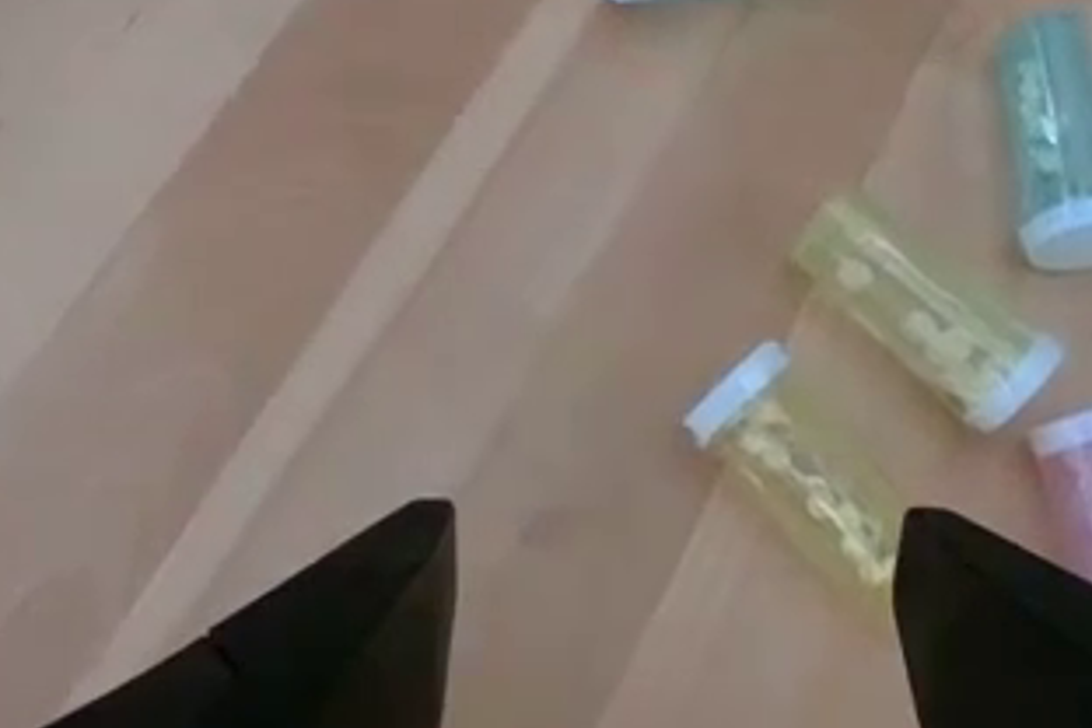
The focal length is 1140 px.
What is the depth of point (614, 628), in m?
0.24
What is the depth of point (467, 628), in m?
0.23
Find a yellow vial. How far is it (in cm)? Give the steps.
Pixel: (757, 425)
Edge pixels: (770, 517), (846, 444)
Size in pixels = sqrt((846 - 770)^2 + (517 - 444)^2) = 105 px
True size ≈ 2.3 cm
Depth = focal length * true size / size in pixels = 1140 * 2.3 / 105 = 25.0 cm
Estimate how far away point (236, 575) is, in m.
0.23
